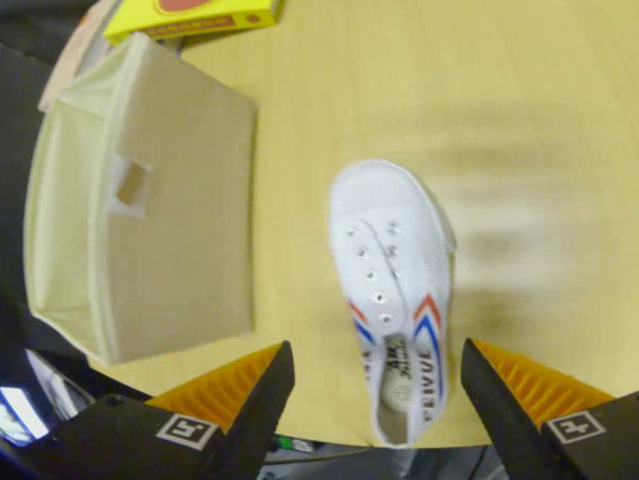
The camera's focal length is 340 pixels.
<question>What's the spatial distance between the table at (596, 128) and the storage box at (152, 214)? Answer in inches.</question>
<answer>13.6 in</answer>
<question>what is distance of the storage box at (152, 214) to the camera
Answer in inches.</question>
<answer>8.5 in</answer>
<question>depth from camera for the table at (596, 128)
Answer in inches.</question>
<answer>7.5 in</answer>
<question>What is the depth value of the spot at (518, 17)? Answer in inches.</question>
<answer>8.4 in</answer>
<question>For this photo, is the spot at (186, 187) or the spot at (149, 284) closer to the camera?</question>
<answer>the spot at (149, 284)</answer>
